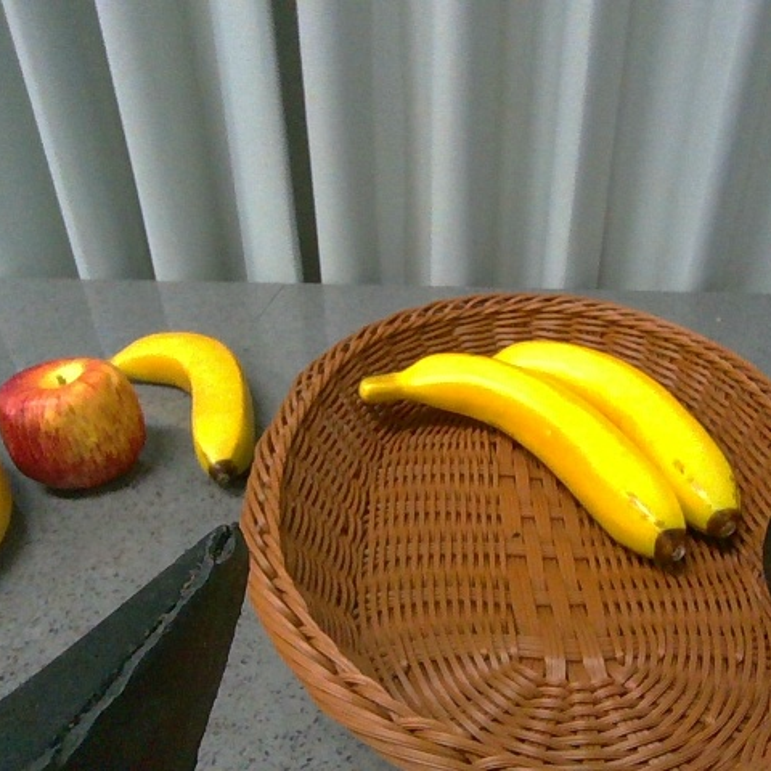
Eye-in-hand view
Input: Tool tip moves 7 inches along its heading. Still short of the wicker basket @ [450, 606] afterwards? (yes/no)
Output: no
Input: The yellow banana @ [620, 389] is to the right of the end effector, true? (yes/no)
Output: yes
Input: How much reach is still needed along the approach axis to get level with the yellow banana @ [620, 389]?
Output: 0.239 meters
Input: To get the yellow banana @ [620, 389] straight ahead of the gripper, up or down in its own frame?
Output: down
